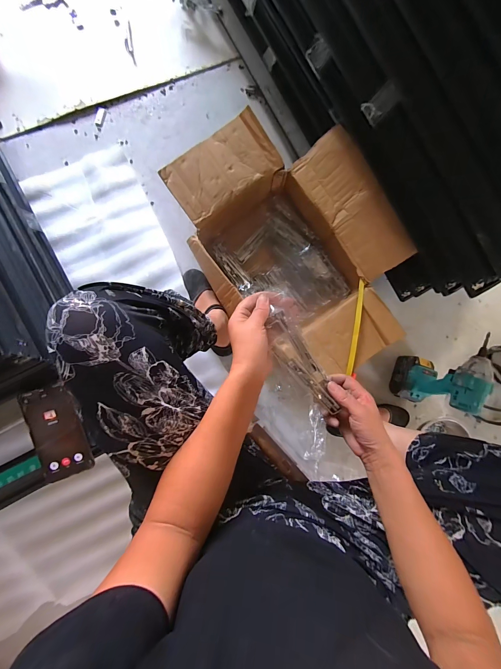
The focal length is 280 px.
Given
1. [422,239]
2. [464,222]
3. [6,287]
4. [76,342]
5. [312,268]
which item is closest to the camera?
[76,342]

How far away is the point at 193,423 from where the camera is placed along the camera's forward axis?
373 mm

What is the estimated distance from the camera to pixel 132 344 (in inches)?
12.74

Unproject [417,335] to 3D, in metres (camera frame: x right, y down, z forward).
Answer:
(0.537, 0.002, 0.902)

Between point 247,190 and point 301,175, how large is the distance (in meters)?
0.136

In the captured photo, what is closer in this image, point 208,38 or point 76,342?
point 76,342

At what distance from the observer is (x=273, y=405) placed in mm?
811

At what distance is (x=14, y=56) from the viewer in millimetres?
761

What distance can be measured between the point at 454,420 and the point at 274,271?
671 mm

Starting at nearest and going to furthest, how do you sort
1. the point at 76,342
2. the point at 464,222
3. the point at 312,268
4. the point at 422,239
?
the point at 76,342, the point at 464,222, the point at 422,239, the point at 312,268

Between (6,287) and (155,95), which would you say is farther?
(155,95)

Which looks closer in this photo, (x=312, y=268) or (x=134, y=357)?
(x=134, y=357)

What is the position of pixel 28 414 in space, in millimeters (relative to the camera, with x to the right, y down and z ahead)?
(-361, 130, 457)

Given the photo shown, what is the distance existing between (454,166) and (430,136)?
0.064 metres

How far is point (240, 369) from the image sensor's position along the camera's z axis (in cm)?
36.4

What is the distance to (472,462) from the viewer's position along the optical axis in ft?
1.584

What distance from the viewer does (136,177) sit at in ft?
2.609

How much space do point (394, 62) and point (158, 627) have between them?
0.757m

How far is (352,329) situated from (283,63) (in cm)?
70.7

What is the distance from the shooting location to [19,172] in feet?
2.528

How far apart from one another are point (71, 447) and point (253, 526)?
325mm

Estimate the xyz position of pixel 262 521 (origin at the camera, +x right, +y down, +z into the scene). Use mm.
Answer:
(15, 239, 360)

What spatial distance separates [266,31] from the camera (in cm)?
71.2
